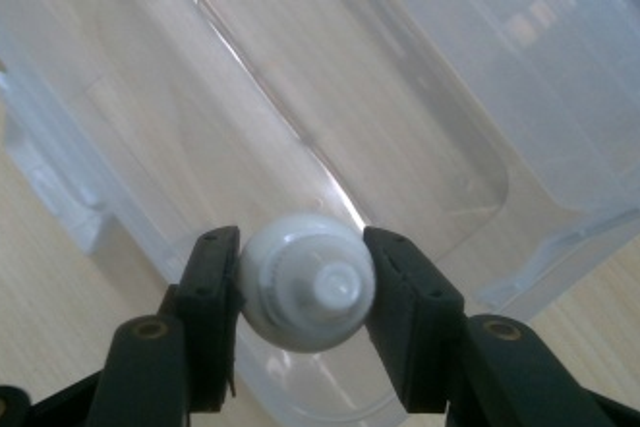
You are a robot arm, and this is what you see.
[INFO] the white bottle width, estimated (inches): 1
[INFO] distance camera to the white bottle (inches): 3
